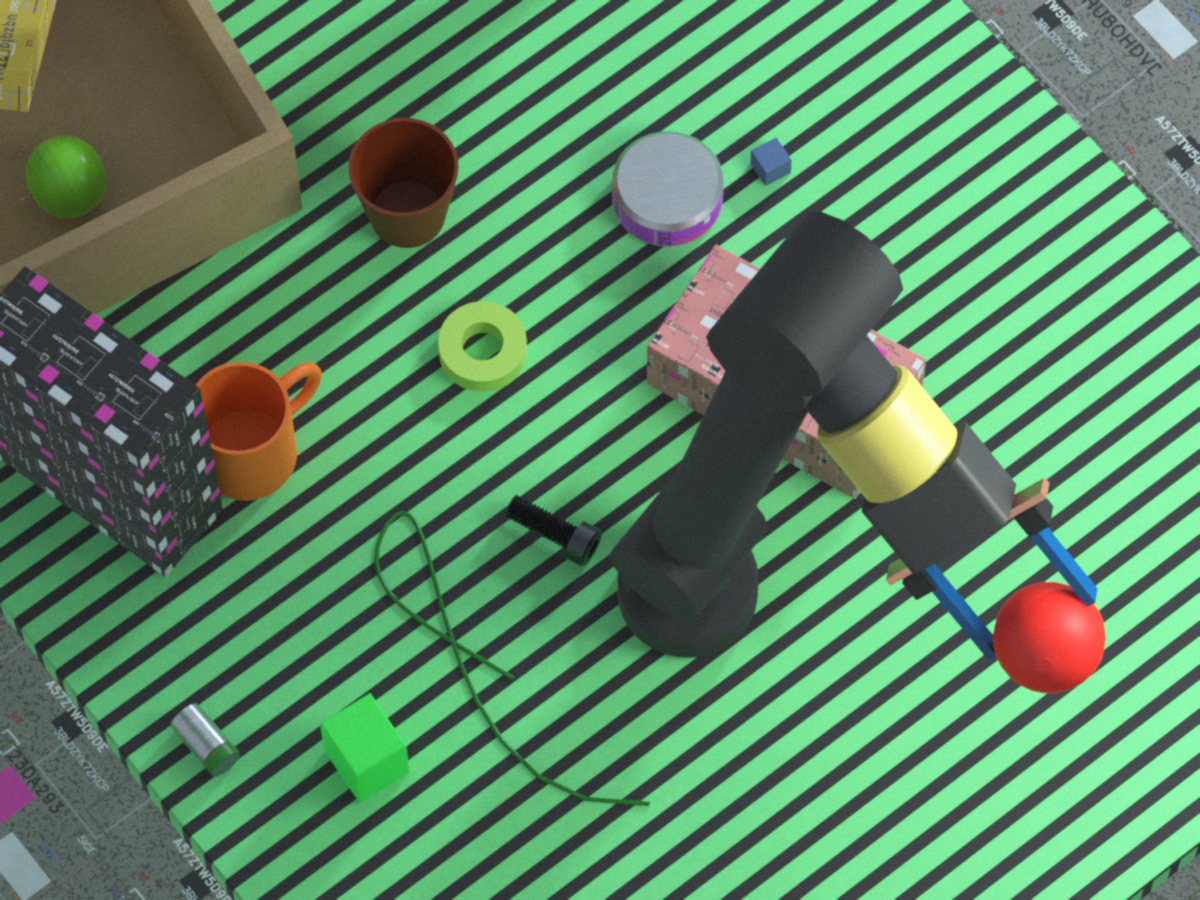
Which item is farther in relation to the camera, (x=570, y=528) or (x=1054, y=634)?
(x=570, y=528)

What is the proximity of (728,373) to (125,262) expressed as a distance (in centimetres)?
69.8

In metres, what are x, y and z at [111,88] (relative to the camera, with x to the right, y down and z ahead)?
(-0.379, -0.281, 4.018)

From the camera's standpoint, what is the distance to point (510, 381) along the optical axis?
12.850ft

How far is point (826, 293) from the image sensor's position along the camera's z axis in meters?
3.219

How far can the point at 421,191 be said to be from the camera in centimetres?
397.9

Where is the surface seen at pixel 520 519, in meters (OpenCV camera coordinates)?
(-0.059, 0.052, 3.855)

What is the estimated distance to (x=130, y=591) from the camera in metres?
3.852

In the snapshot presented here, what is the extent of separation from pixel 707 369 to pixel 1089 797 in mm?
424

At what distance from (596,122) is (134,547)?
50.0cm

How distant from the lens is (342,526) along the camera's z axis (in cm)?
387.2

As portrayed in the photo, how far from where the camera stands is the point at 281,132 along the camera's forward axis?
387.1 cm

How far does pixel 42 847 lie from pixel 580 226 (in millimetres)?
1030

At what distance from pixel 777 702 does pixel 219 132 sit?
634 millimetres

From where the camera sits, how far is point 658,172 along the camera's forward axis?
3.950m

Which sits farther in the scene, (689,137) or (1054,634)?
(689,137)

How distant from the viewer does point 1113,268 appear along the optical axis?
395.4 centimetres

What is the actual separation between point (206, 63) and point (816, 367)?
90.6 centimetres

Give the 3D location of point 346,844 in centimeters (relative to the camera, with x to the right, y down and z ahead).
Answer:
(-18.5, 28.7, 377.0)

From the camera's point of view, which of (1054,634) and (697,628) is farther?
(697,628)

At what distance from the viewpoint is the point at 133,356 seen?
12.089 feet
